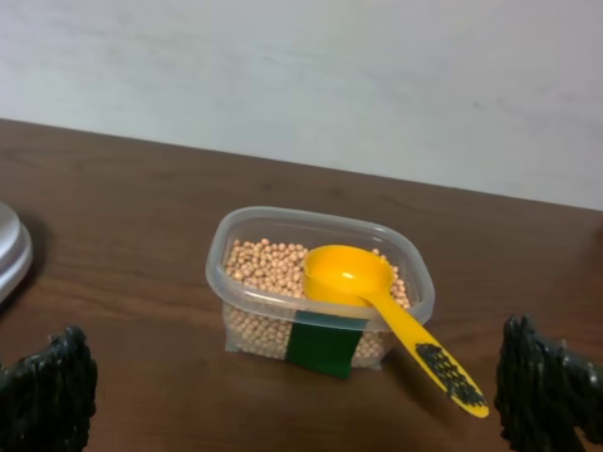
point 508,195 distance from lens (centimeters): 67.6
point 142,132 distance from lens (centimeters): 58.4
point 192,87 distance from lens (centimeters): 55.5
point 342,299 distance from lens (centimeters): 26.7
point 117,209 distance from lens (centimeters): 43.3
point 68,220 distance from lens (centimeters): 40.1
